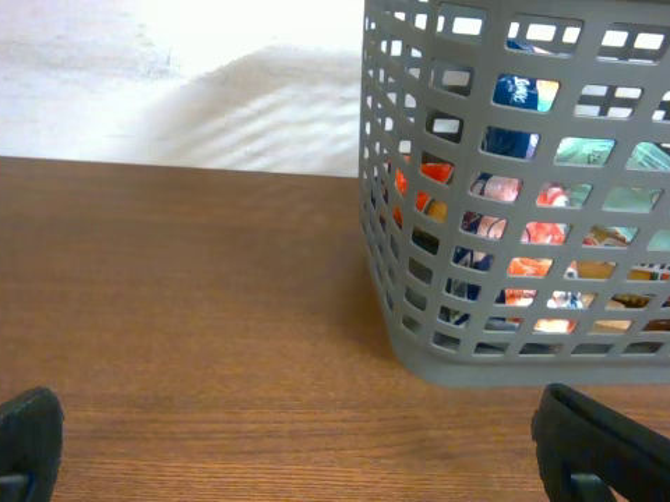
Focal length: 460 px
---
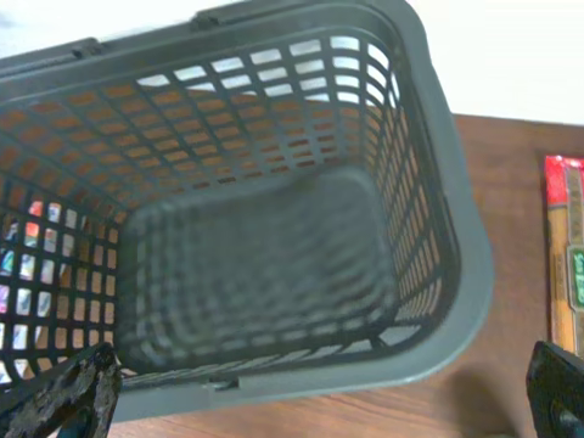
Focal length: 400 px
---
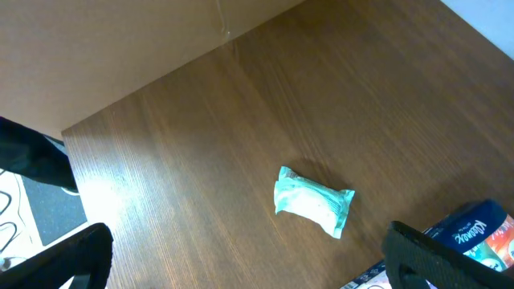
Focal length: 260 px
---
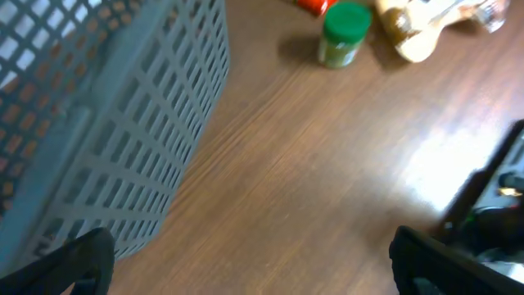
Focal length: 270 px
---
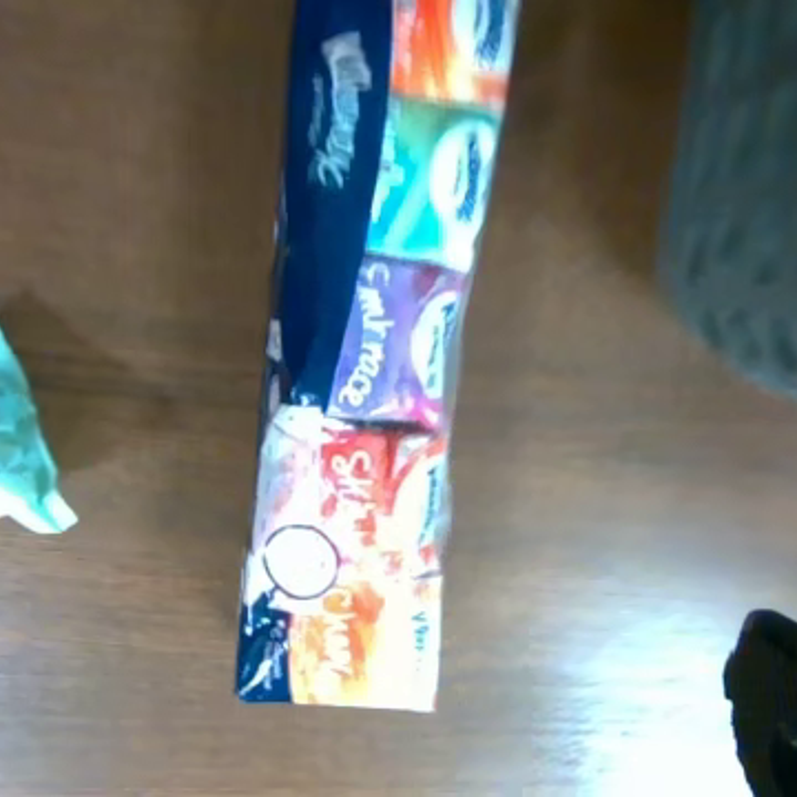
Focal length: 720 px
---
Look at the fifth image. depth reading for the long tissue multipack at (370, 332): 23.5 centimetres.
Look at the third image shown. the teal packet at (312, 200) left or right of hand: Right.
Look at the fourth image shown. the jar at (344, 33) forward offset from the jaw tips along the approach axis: 34.9 centimetres.
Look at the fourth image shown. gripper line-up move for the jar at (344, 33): Right: 11.9 centimetres, up: 5.3 centimetres.
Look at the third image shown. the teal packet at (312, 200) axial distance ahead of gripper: 24.1 centimetres.
